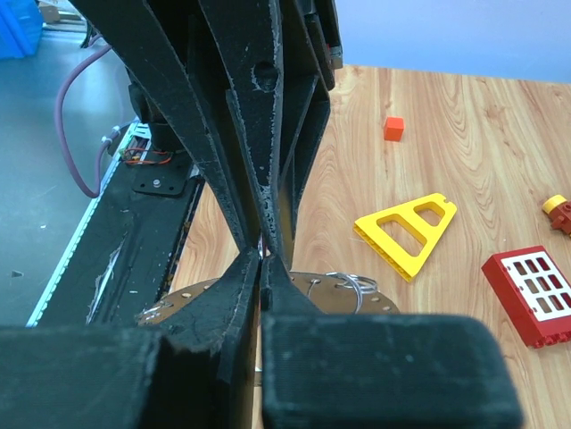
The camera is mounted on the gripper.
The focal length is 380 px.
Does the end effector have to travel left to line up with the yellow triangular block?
nope
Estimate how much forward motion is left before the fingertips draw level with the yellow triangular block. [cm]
15.7 centimeters more.
